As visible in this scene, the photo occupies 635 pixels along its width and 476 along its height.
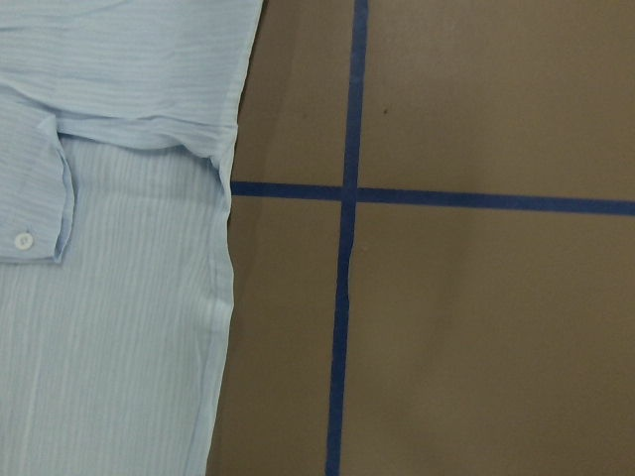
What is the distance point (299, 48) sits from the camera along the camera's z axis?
31.2 cm

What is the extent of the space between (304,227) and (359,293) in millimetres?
58

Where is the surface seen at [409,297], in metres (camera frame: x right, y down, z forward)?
(0.060, 0.040, 0.305)

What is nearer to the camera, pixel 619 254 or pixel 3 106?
pixel 619 254

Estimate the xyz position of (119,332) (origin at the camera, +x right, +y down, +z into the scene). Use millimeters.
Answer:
(-138, 67, 319)

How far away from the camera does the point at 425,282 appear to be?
30.5 cm

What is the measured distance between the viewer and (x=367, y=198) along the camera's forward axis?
308 millimetres

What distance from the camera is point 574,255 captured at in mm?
299

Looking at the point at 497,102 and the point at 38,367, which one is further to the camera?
the point at 38,367

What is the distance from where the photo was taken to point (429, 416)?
304 millimetres

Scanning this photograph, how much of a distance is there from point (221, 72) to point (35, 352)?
9.23 inches

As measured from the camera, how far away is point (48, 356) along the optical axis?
32.2 cm

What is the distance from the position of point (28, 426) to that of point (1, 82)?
24.4 cm

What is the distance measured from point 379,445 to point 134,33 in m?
0.327

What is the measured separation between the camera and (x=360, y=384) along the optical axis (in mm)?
307

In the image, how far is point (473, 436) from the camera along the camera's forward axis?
0.990 ft

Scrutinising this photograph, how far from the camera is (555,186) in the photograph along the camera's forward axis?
300 millimetres

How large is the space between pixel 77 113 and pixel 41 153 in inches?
1.51

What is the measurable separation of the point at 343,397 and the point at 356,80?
0.213 m

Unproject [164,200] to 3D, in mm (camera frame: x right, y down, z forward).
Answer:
(-106, -25, 316)
